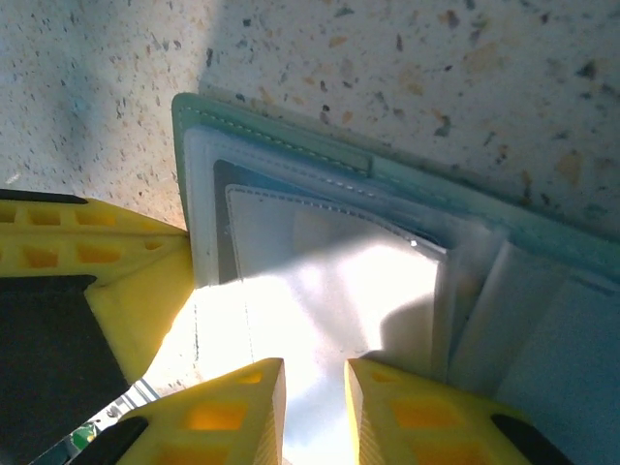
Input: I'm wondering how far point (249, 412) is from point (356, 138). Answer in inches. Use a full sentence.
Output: Measured point to point, point (356, 138) and point (249, 412) are 2.1 inches apart.
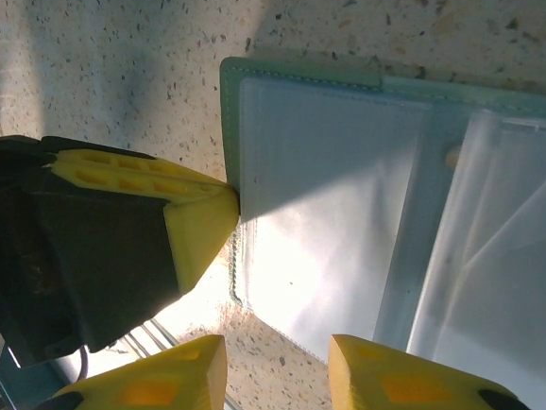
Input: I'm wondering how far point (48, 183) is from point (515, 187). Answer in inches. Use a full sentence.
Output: Measured point to point, point (515, 187) and point (48, 183) are 4.6 inches apart.
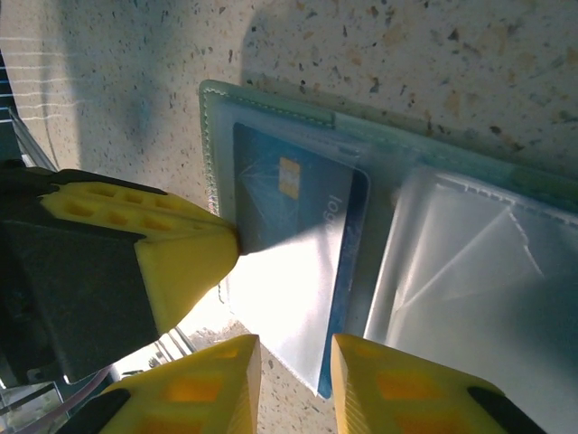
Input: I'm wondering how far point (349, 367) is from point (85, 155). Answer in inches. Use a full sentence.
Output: Measured point to point, point (85, 155) and point (349, 367) are 11.6 inches apart.
